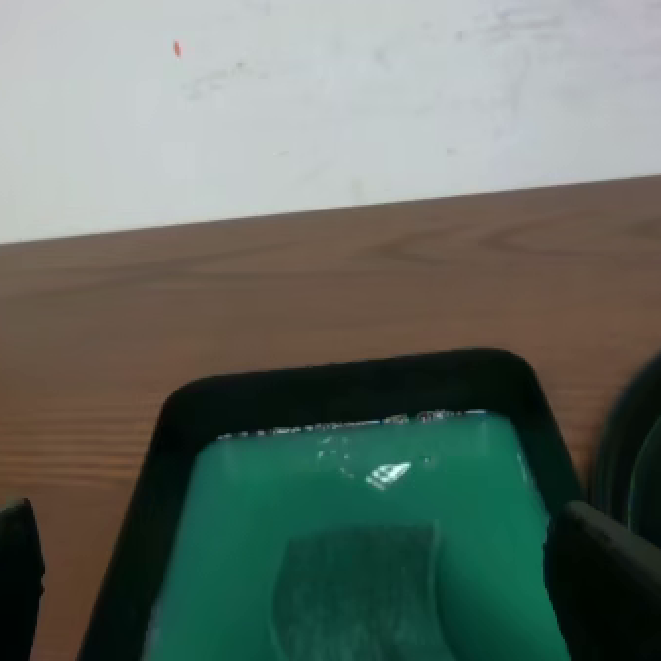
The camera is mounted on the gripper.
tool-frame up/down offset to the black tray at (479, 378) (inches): 4 down
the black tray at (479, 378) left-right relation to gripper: right
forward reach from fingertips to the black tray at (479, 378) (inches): 8
